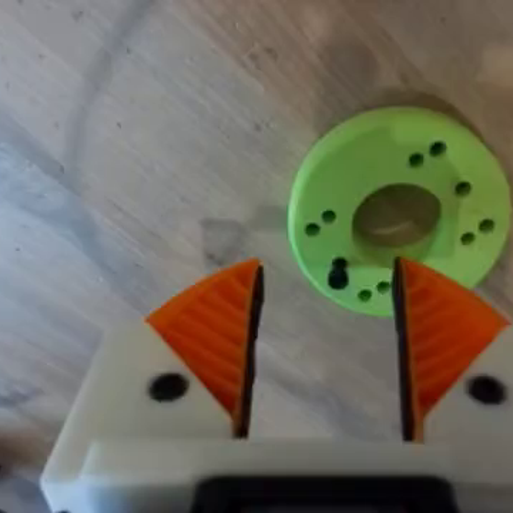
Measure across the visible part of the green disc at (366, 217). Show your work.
Actual span ≈ 8.5 cm
Endpoints: (291, 243), (502, 171)
Span in the image = sqrt((502 - 291)^2 + (243 - 171)^2) = 223 px
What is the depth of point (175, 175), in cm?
21.9
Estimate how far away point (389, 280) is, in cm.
21.8
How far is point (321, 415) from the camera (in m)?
0.283
